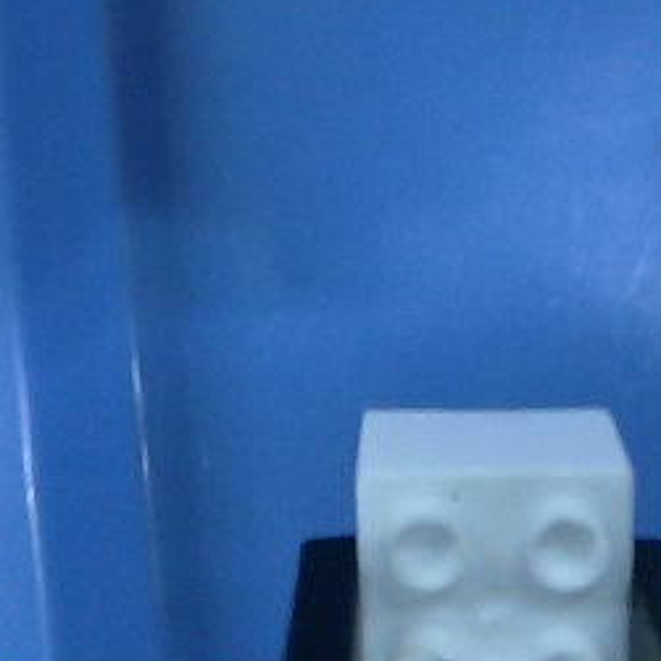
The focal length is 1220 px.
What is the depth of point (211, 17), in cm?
21.4
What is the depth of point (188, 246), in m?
0.219
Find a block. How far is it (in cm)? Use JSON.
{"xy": [496, 514], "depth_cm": 14.5}
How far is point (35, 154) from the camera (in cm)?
19.8
